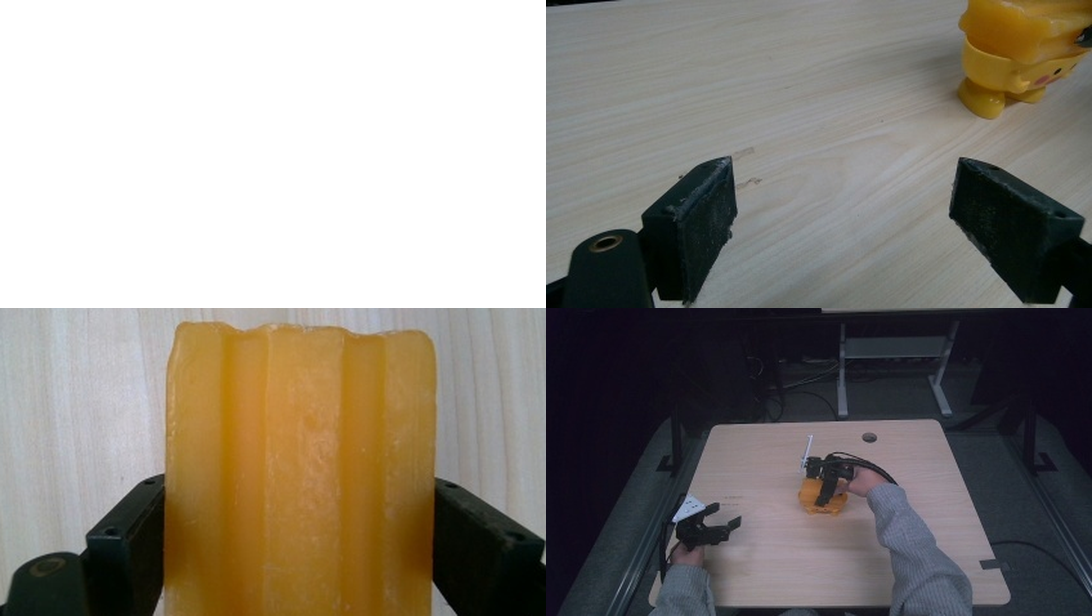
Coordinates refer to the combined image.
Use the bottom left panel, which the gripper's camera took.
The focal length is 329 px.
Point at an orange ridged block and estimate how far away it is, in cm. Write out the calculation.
Position in the image: (302, 438)
Opposite edges: (166, 485), (433, 490)
Size in the image = sqrt((433 - 166)^2 + (490 - 485)^2) = 267 px
Physical size: about 6.3 cm
Distance = focal length * physical size / size in the image = 329 * 6.3 / 267 = 7.8 cm
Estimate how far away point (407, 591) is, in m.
0.076
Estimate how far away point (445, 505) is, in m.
0.079
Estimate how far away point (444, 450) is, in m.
0.170
